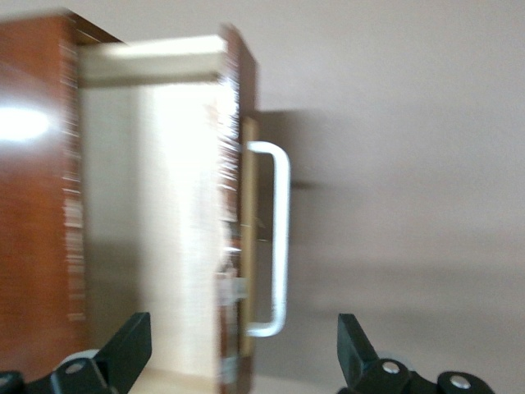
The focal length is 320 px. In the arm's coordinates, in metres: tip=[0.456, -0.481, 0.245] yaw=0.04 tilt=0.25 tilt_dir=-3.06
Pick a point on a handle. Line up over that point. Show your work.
Handle: pixel (281, 249)
Going straight down, the gripper lands at: (306, 229)
Gap right in the picture ≈ -0.002 m
Gap up in the picture ≈ 0.011 m, after correcting for the viewing angle (in raw pixels, the point is below the landing spot)
Picture right, in the arm's axes = (cos(yaw), sin(yaw)) = (cos(0.04), sin(0.04)) = (0.999, 0.040)
Picture up, in the arm's axes = (-sin(yaw), cos(yaw)) = (-0.040, 0.999)
Move = gap right · picture right + gap up · picture up = -0.002 · (0.999, 0.040) + 0.011 · (-0.040, 0.999) = (-0.002, 0.011) m
New position = tip + move = (0.456, -0.481) + (-0.002, 0.011) = (0.454, -0.470) m
Length of the move = √((-0.002)² + 0.011²) = 0.011 m
Lined up already (within 0.02 m)? 0.011 < 0.02, so yes
